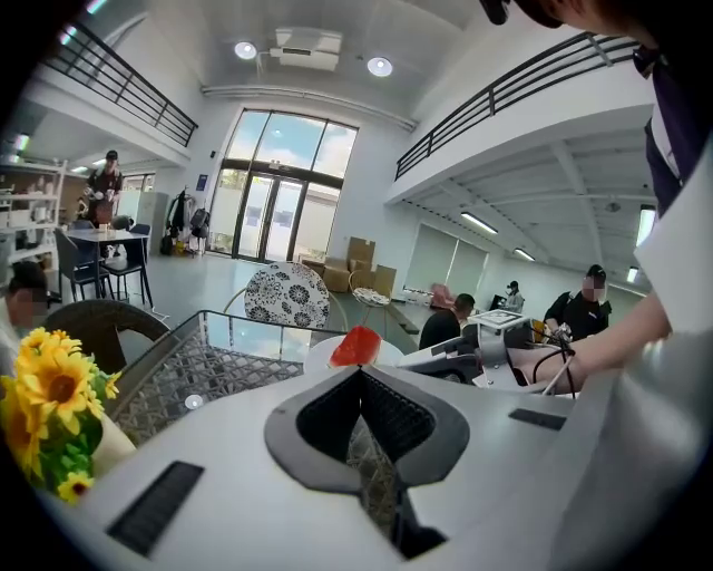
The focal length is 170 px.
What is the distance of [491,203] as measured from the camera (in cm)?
254.2

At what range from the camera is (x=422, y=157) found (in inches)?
105.20

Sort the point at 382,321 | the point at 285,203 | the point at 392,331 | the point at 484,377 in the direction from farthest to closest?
the point at 285,203, the point at 382,321, the point at 392,331, the point at 484,377

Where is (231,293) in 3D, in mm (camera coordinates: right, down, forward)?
(-1858, 134, 2116)

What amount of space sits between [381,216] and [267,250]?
2.98 m

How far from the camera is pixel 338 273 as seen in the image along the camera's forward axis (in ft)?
10.68

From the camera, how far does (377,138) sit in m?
3.50

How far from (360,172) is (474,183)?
2612 millimetres

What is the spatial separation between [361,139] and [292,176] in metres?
1.96

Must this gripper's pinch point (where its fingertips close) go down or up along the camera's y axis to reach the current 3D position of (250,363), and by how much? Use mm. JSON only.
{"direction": "down", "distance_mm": 128}

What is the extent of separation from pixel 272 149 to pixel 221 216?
2.10 meters

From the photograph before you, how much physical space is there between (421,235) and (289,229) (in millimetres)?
3488

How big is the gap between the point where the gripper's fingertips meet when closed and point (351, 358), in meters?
0.11

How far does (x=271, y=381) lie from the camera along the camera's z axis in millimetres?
305

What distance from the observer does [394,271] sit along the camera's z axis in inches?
173.72

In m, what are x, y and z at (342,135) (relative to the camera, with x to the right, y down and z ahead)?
(-0.419, -3.876, 3.525)

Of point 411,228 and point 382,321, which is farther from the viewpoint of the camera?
point 411,228

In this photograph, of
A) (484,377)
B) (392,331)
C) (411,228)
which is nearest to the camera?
(484,377)

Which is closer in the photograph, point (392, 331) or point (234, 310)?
point (234, 310)

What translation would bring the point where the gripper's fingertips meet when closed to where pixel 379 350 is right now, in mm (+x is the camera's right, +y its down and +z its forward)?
(25, 51, 146)

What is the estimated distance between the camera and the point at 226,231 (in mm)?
3491

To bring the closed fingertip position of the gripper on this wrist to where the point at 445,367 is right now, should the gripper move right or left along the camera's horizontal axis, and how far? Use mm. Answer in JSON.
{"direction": "right", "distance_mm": 93}

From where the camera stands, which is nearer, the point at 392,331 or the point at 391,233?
the point at 392,331

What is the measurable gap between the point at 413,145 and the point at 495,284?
5282 mm

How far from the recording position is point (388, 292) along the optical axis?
14.657 feet

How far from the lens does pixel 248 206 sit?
3520 millimetres

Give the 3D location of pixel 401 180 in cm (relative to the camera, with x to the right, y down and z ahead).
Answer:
(93.0, -227.2, 326.1)
